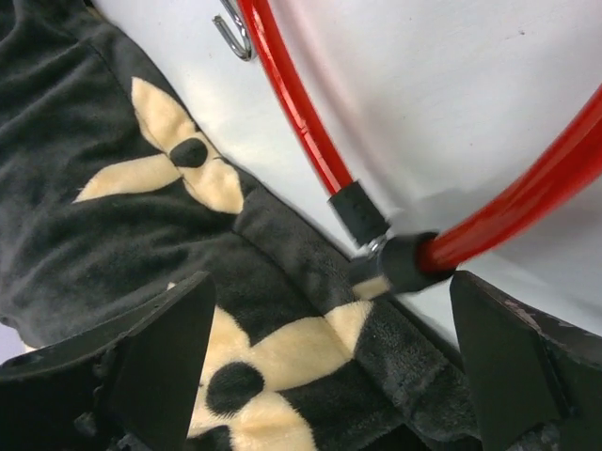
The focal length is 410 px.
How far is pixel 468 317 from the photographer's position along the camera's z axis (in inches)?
4.76

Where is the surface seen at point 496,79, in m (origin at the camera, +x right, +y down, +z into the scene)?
(0.058, -0.044, 0.115)

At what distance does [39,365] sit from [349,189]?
0.401 feet

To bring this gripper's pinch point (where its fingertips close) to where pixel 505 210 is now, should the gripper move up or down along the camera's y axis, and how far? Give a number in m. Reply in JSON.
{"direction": "up", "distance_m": 0.023}

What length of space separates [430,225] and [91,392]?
0.143m

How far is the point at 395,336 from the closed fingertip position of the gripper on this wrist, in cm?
9.2

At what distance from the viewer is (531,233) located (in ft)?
0.443

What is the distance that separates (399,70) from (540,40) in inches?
2.06

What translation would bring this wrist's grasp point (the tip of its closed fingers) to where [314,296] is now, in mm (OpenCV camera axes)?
(-4, 25, 102)

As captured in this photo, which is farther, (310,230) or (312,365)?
(310,230)

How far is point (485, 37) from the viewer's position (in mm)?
111

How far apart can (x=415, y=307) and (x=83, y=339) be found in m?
0.179

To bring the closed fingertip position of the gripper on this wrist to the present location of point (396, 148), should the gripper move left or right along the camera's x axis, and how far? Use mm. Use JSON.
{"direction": "right", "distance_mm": 28}

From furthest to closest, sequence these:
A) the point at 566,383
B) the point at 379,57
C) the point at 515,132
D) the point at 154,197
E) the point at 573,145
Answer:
the point at 154,197 → the point at 379,57 → the point at 515,132 → the point at 573,145 → the point at 566,383

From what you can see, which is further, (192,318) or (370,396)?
(370,396)

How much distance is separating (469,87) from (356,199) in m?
0.063

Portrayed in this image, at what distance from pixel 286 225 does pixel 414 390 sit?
0.431ft

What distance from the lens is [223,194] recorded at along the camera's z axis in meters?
0.317

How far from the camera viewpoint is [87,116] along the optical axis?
34.5cm

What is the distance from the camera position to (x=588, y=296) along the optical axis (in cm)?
12.9

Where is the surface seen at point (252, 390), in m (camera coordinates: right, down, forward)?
(-0.026, 0.091, 0.226)

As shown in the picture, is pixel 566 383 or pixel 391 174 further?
pixel 391 174

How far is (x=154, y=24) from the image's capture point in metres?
0.315

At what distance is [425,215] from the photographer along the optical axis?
176 millimetres

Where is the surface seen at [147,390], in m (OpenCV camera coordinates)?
(-0.034, 0.037, 0.095)

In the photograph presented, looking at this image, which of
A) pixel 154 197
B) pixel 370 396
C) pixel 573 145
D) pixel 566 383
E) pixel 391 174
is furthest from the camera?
pixel 154 197

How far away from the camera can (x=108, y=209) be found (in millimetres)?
310
